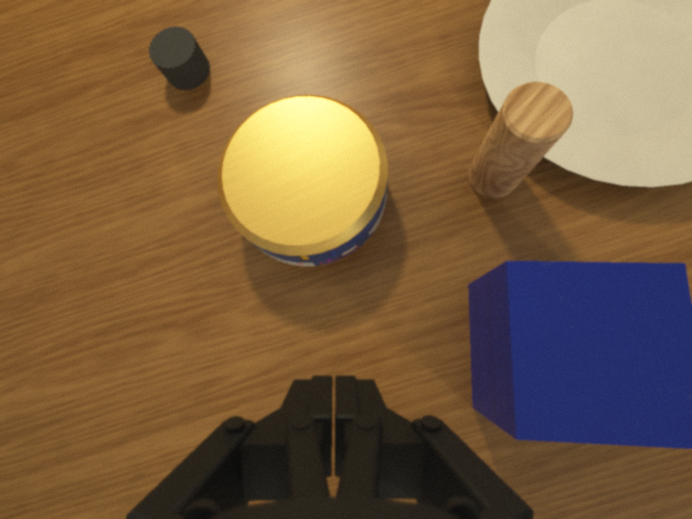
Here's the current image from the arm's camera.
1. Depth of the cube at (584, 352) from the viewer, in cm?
13.2 cm
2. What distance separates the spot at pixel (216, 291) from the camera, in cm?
21.1 cm
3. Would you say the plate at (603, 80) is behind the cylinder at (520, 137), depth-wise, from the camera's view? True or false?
True
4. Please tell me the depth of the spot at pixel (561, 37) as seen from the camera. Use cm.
22.1 cm
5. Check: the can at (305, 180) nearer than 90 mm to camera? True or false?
False
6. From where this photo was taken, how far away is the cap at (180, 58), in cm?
22.1 cm
